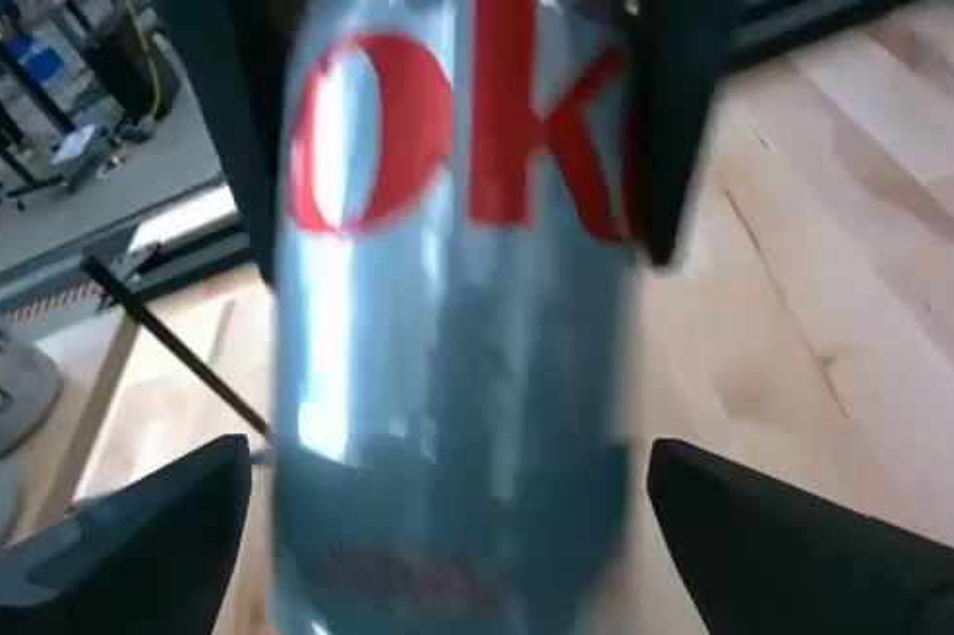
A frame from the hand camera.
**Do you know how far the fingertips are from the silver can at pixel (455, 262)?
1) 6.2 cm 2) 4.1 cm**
2) 4.1 cm

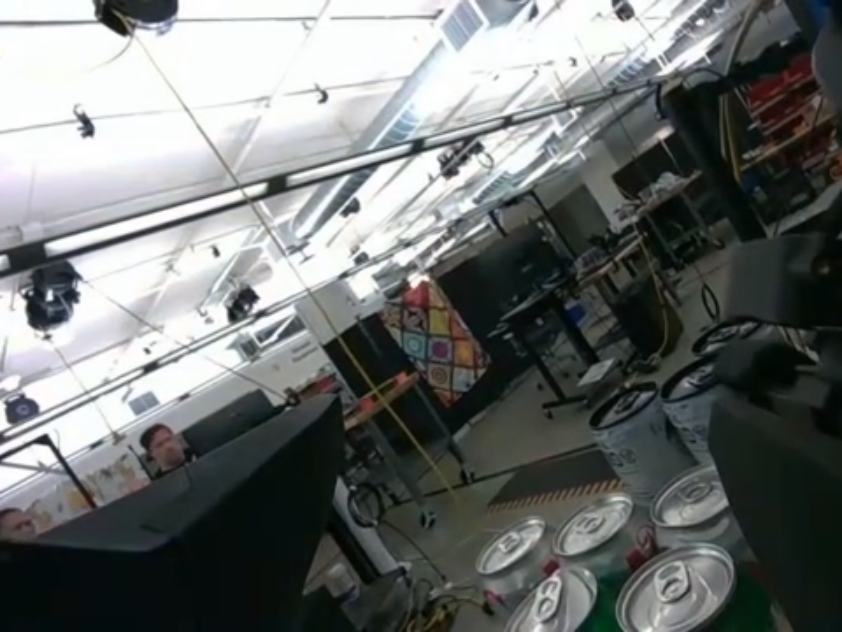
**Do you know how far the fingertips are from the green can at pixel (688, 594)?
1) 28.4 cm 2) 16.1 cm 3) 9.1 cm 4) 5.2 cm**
2) 16.1 cm

